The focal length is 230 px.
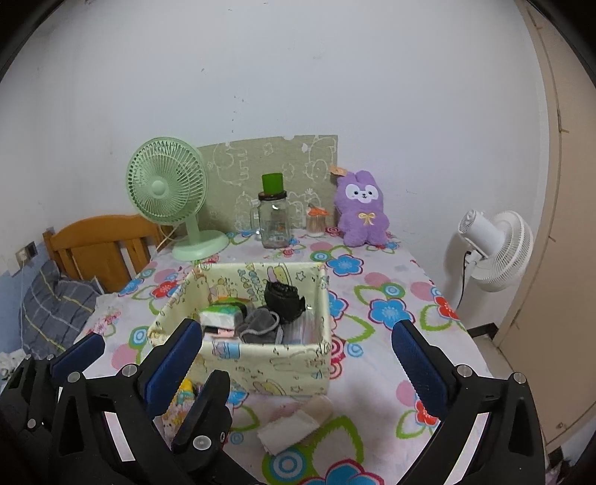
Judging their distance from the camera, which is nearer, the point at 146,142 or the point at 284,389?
the point at 284,389

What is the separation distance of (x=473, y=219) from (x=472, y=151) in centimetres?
27.8

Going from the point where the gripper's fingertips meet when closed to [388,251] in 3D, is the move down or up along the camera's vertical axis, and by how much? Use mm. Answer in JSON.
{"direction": "up", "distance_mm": 47}

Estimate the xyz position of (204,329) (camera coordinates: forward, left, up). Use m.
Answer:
(0.277, 0.122, -0.098)

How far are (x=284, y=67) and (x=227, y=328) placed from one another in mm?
662

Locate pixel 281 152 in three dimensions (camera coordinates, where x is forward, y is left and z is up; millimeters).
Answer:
(614, 44, 296)

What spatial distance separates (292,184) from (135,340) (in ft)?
1.86

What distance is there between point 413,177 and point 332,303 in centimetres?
51.7

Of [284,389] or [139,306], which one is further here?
[139,306]

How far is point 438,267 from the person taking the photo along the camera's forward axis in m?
0.78

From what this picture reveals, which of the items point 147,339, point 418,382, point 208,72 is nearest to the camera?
point 418,382

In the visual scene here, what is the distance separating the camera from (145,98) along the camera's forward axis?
1.630 feet

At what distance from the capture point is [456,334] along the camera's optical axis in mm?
285

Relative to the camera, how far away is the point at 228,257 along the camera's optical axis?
0.56 meters

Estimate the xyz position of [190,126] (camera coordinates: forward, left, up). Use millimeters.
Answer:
(564, 323, 391)

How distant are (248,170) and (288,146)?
0.454ft

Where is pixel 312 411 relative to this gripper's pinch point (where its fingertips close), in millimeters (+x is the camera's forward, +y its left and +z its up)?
(75, -16, -129)

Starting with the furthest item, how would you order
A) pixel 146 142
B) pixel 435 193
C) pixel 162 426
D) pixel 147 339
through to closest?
pixel 435 193, pixel 146 142, pixel 147 339, pixel 162 426

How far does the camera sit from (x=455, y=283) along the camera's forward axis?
0.82 meters

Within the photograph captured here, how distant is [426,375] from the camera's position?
68mm

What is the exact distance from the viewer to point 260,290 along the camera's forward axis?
33.6 centimetres

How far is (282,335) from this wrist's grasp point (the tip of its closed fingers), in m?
0.16

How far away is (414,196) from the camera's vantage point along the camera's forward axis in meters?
0.66

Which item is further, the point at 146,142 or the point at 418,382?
the point at 146,142

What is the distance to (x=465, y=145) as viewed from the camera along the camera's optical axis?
0.56 meters

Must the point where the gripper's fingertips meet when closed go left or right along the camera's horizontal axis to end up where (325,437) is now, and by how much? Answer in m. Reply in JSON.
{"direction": "right", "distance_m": 0.030}

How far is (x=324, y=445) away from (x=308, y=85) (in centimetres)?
75.3
